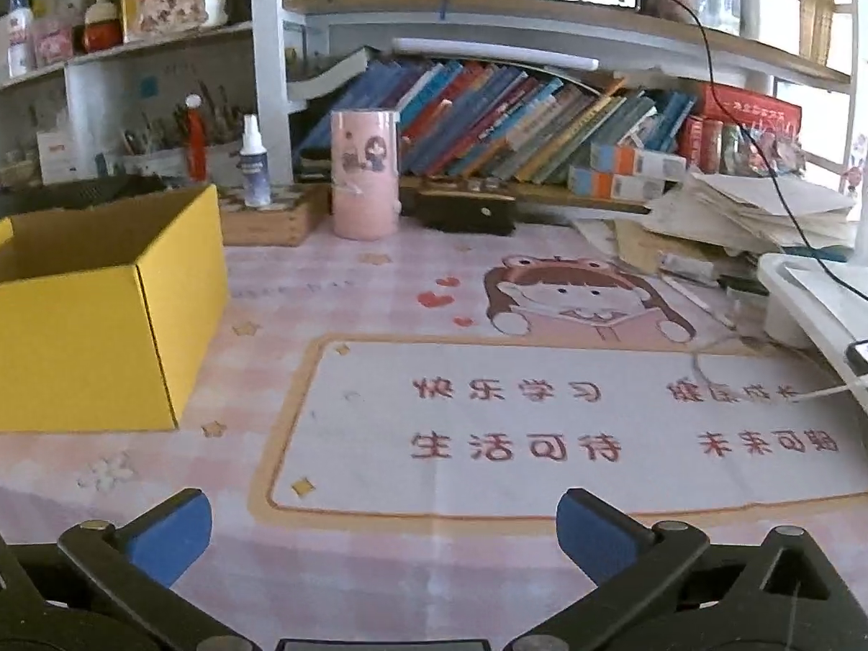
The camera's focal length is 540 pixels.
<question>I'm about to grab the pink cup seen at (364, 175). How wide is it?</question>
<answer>Approx. 3.2 inches</answer>
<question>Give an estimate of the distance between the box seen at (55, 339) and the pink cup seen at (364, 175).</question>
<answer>Approx. 16.9 inches</answer>
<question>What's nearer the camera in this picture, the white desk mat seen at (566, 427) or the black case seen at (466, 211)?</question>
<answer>The white desk mat</answer>
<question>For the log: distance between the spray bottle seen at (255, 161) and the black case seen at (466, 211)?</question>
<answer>Approx. 10.7 inches</answer>
